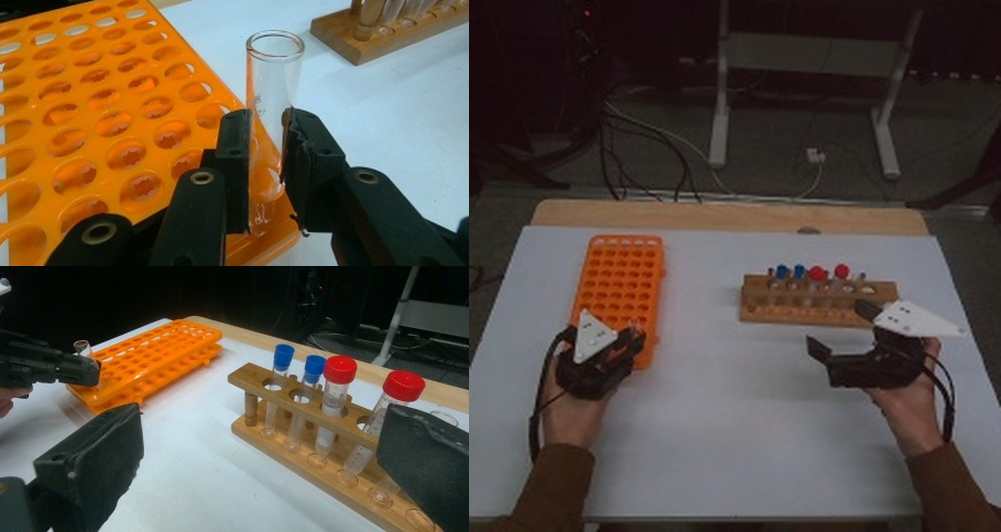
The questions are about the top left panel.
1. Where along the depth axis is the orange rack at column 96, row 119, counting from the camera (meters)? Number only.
0.146
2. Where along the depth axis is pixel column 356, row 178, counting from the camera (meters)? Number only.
0.071
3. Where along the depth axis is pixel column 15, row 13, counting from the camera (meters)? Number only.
1.538
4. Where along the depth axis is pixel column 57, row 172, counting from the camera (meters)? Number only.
0.126
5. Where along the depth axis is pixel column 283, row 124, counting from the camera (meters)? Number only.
0.078
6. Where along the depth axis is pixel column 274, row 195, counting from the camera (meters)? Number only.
0.091
